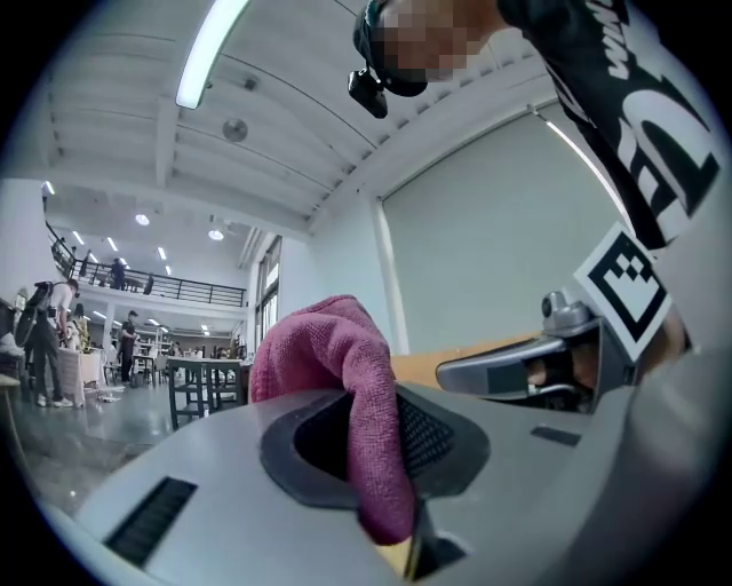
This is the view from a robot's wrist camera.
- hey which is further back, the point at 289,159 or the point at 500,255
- Probably the point at 289,159.
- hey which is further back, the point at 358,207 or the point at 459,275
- Probably the point at 358,207.
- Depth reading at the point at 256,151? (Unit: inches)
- The camera is 43.0 inches from the point at 256,151.
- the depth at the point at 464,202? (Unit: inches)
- Close to 41.7 inches.
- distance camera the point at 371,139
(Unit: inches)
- Roughly 47.6 inches from the viewpoint.
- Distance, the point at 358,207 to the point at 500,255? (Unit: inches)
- roughly 45.7 inches
